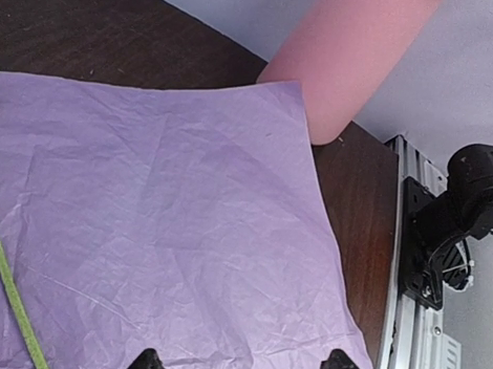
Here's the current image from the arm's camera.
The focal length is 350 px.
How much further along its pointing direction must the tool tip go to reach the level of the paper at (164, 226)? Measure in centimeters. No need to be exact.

16 cm.

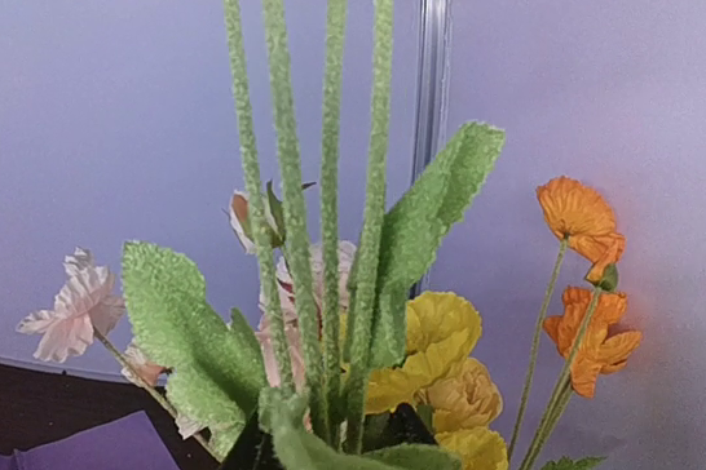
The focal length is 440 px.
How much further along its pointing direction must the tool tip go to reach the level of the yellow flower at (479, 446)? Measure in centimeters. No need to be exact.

4 cm.

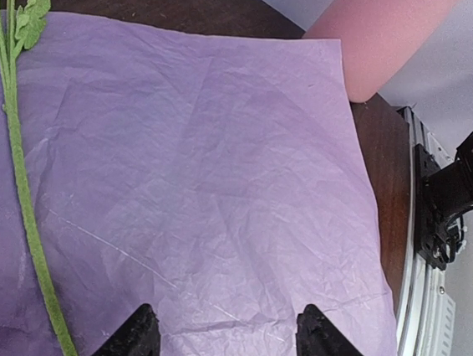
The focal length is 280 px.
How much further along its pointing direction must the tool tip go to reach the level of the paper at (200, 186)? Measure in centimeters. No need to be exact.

10 cm.

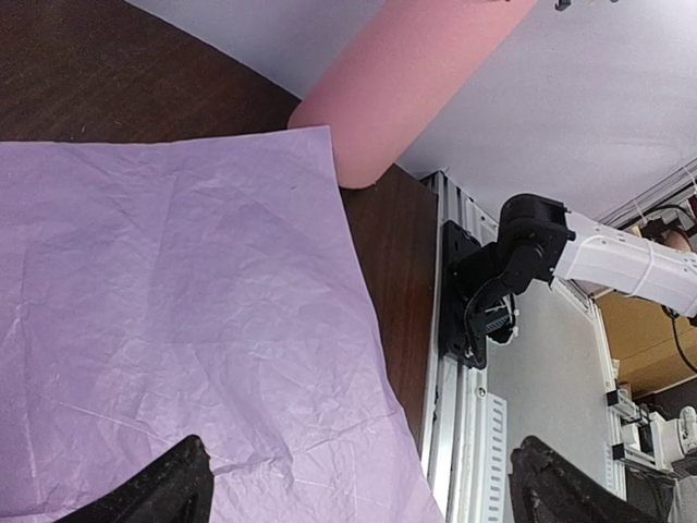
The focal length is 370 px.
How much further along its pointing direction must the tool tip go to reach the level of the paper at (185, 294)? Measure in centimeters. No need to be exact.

14 cm.

